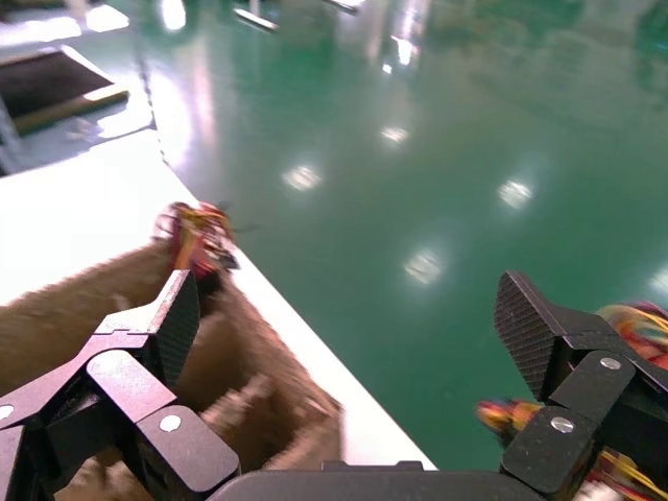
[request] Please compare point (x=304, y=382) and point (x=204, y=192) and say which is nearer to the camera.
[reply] point (x=304, y=382)
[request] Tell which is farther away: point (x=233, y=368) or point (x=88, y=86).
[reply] point (x=88, y=86)
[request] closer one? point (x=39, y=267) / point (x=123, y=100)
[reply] point (x=39, y=267)
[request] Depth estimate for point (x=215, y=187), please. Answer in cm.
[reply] 210
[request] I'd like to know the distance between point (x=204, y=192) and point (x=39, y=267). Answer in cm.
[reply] 132
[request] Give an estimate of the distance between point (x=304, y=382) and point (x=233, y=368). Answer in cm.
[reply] 13
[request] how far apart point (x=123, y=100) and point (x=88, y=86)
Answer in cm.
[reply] 14
